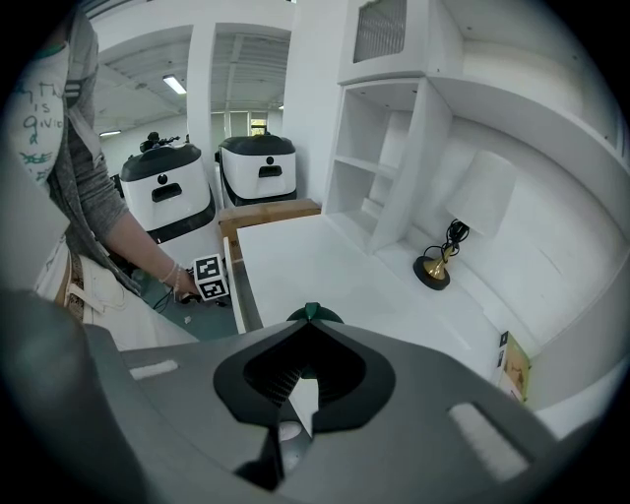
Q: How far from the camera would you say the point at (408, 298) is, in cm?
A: Roughly 35.0 cm
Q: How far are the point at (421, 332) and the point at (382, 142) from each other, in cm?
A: Roughly 69.7 cm
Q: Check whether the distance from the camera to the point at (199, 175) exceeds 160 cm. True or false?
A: False
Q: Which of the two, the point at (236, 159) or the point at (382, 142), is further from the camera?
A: The point at (236, 159)
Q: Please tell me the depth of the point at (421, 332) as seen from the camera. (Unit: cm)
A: Roughly 27.8 cm
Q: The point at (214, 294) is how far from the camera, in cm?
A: Roughly 30.7 cm
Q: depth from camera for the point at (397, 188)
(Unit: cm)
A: Roughly 32.8 cm
